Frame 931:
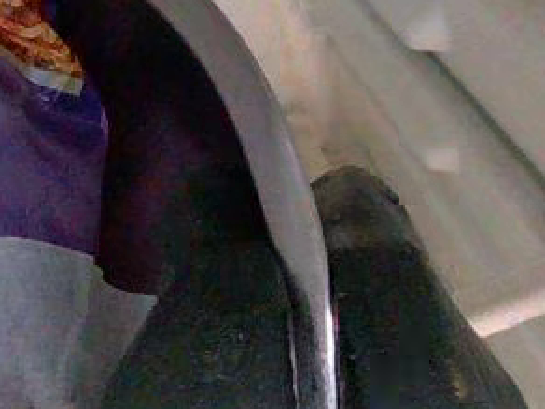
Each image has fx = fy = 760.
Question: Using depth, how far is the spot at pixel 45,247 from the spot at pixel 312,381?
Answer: about 4.7 centimeters

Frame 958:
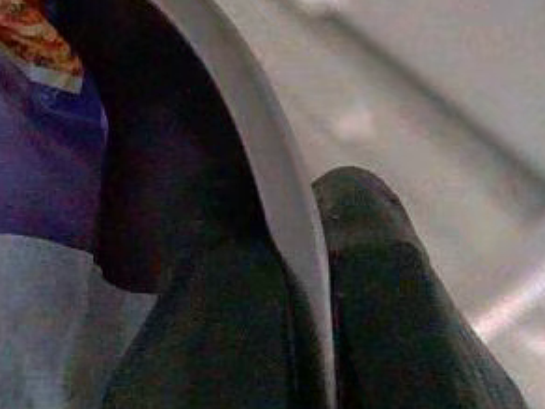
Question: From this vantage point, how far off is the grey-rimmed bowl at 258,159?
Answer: about 7.9 centimeters

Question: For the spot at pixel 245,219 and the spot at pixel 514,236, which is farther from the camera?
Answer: the spot at pixel 514,236

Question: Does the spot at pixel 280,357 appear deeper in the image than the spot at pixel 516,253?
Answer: no

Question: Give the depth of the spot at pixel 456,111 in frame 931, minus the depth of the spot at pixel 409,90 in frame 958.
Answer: 5.8 centimeters

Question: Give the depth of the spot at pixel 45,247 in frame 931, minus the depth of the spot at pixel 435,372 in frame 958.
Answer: 3.7 centimeters

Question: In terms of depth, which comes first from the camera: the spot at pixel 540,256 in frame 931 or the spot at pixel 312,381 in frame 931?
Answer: the spot at pixel 312,381 in frame 931

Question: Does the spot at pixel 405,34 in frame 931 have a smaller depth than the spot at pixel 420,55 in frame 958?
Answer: no

